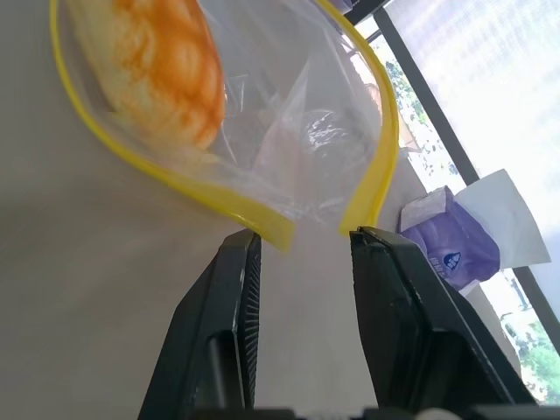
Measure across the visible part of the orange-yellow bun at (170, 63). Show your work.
Actual span ≈ 4.8 cm
Edge pixels: (103, 90), (215, 47)
Span in the image = sqrt((215 - 103)^2 + (90 - 47)^2) = 120 px
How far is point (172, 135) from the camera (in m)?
0.14
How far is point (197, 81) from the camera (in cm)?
13.1
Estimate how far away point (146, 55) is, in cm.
12.1
